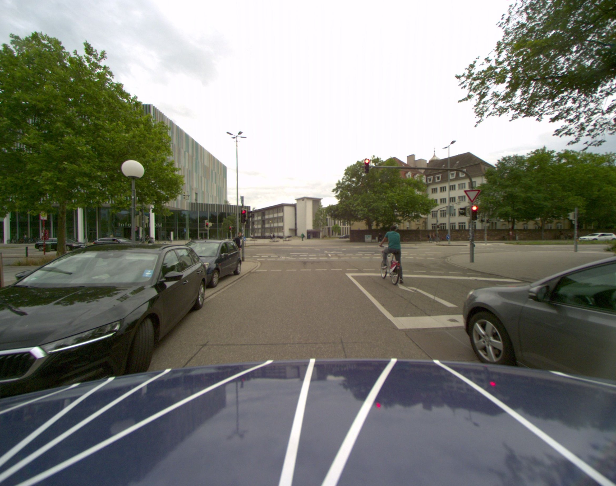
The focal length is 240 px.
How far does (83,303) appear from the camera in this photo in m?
2.89

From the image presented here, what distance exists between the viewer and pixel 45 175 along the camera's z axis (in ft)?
33.3

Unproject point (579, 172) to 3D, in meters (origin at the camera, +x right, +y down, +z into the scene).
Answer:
(48.92, -12.70, 41.88)

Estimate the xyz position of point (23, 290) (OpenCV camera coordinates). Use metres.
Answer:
(-3.53, 0.59, 3.09)

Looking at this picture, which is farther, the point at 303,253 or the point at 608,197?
the point at 608,197

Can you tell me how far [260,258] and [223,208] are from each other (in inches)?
2167

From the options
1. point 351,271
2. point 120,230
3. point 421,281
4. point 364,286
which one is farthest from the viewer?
point 120,230

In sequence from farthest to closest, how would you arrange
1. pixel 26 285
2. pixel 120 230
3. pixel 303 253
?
1. pixel 120 230
2. pixel 303 253
3. pixel 26 285

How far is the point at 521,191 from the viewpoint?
140 ft

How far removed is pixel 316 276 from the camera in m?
9.98

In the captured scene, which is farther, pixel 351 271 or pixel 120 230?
pixel 120 230

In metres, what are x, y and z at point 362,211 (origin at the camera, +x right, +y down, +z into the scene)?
(9.15, -5.28, 39.49)

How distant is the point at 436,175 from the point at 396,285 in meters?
68.0

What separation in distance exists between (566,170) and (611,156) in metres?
10.2

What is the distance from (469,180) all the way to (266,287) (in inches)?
2577

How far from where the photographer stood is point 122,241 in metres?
27.4

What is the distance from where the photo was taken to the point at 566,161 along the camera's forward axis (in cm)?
5260

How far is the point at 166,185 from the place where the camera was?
1345 cm

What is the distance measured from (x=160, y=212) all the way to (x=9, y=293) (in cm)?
1261

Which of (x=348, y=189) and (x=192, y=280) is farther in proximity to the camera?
(x=348, y=189)

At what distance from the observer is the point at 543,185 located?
44165mm

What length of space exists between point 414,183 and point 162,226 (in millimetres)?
58727

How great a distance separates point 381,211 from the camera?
39074 millimetres
